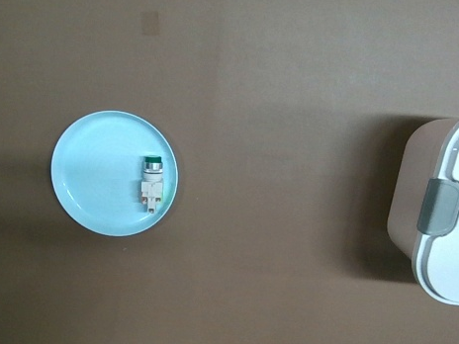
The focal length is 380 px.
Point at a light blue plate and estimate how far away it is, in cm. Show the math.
Pixel: (100, 152)
Edge pixels: (51, 173), (177, 173)
Size in the image = 177 - 51 = 126 px
Actual size ≈ 18.6 cm
Distance from the camera = focal length · actual size / size in the image = 380 · 18.6 / 126 = 56.1 cm
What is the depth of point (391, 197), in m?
0.577
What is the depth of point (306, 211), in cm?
58.7
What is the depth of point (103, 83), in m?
0.540
